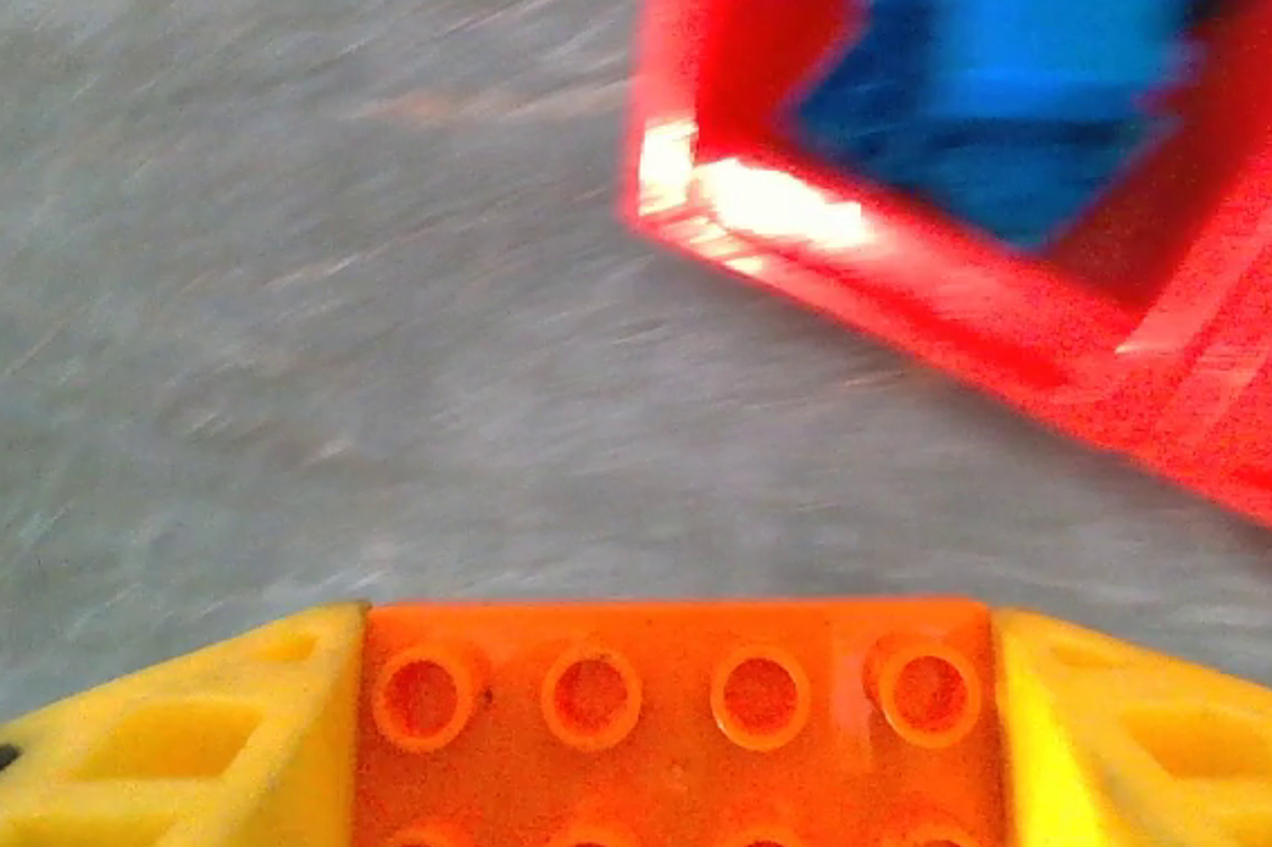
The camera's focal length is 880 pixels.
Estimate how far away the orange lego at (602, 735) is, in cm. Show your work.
Actual size ~ 6.1 cm
Opposite edges: (358, 735), (998, 735)
Apparent size = 998 - 358 = 640 px
Distance from the camera = focal length * actual size / apparent size = 880 * 6.1 / 640 = 8.4 cm
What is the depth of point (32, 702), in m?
0.231
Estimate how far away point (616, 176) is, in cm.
24.2
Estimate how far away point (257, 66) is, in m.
0.276
